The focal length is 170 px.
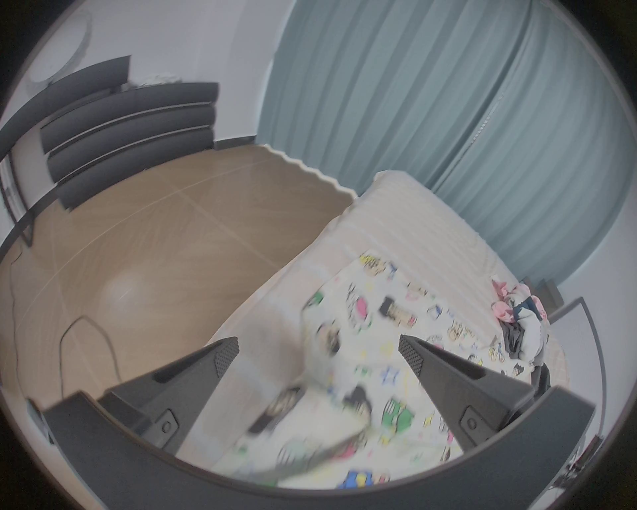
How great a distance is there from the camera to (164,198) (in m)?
0.710

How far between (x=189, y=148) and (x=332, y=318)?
1.533 m

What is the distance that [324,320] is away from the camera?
19.1cm

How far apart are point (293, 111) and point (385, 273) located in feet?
5.412

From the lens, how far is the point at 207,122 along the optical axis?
96.4 centimetres

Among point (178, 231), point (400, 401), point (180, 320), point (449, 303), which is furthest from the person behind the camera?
point (178, 231)

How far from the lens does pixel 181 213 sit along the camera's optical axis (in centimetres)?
70.0

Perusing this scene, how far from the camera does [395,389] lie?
16.0 centimetres

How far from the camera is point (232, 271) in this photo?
2.089ft

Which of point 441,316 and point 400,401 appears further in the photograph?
point 441,316

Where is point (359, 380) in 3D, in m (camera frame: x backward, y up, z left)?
(-0.158, -0.134, -0.044)

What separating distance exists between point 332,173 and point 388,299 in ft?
4.733

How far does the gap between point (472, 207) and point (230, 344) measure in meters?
1.568

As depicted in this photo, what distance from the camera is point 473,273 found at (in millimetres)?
450

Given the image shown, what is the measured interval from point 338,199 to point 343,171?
0.987ft

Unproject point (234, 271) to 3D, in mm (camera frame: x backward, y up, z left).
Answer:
(-639, -66, 331)

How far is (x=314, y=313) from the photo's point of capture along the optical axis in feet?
0.634

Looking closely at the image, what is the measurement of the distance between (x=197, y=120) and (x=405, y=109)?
4.869 ft

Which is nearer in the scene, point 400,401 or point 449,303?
point 400,401

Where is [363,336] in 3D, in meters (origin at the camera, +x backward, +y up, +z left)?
(-0.195, -0.099, -0.055)

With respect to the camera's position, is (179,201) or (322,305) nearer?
(322,305)

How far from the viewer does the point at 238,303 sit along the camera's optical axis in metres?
0.571

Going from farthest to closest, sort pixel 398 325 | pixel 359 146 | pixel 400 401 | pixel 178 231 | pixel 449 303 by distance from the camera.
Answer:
1. pixel 359 146
2. pixel 178 231
3. pixel 449 303
4. pixel 398 325
5. pixel 400 401
